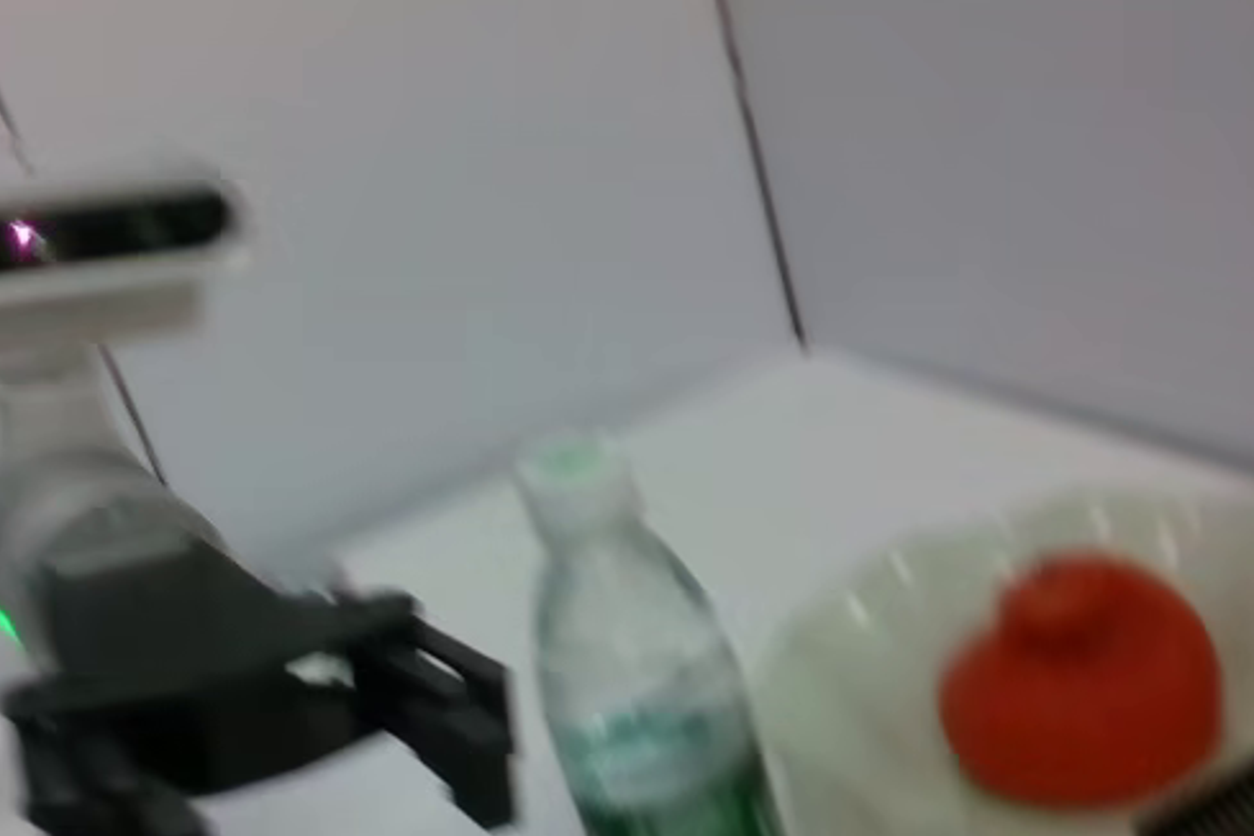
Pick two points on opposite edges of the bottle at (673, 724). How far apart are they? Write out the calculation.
Real size: about 5.7 cm
Endpoints: (560, 757), (747, 703)
Apparent size = sqrt((747 - 560)^2 + (757 - 703)^2) = 195 px
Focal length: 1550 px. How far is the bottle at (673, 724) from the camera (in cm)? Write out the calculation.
Distance from the camera = focal length * real size / apparent size = 1550 * 5.7 / 195 = 45.3 cm
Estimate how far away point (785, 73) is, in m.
0.887
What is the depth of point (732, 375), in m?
0.990
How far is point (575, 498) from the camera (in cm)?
42.3
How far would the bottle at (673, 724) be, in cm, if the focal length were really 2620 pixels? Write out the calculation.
Distance from the camera = focal length * real size / apparent size = 2620 * 5.7 / 195 = 76.6 cm
